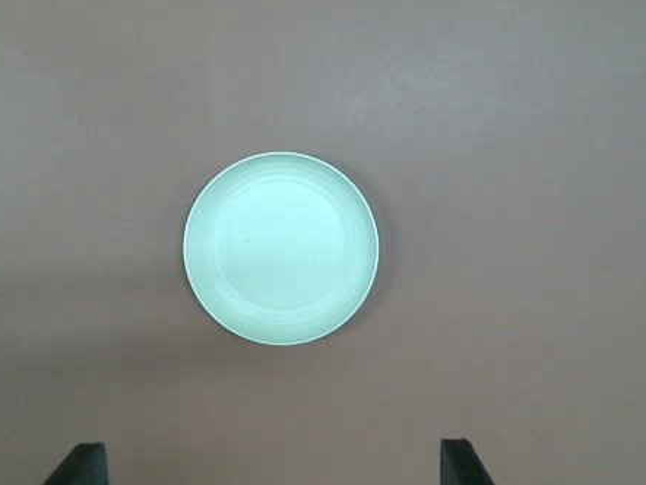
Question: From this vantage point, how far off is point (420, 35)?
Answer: about 0.637 meters

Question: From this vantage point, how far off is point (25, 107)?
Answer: about 0.647 meters

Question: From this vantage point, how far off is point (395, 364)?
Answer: about 0.684 meters

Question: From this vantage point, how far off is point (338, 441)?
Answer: about 0.697 meters

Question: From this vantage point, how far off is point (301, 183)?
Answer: about 0.651 meters

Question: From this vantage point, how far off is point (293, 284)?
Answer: about 0.666 meters

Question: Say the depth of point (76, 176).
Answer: about 0.657 meters

